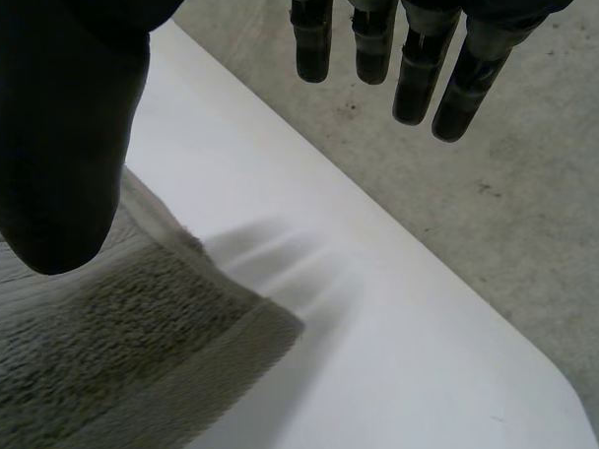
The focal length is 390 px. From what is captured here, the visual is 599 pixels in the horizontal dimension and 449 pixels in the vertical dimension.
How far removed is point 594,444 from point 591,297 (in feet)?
0.538

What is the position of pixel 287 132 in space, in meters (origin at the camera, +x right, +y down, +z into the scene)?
(-0.017, -0.129, 0.543)

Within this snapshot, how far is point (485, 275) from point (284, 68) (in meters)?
0.401

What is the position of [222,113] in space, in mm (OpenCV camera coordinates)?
(-89, -128, 447)

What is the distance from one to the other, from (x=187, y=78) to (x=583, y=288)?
0.541m

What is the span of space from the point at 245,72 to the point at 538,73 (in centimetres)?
39.1

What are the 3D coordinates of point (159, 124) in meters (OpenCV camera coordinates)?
(-0.124, -0.088, 0.340)

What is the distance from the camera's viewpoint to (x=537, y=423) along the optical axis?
0.345 metres

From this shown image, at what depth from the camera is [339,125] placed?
0.549m

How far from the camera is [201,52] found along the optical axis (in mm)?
592

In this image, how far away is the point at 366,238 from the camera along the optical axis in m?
0.431

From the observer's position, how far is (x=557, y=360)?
49.0 centimetres

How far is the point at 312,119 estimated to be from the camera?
0.563 meters

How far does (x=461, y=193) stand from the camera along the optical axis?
50.0 cm

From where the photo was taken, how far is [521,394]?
1.220 feet

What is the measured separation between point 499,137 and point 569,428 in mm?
320

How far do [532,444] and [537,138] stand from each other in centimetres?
32.7

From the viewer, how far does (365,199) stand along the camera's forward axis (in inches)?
20.70
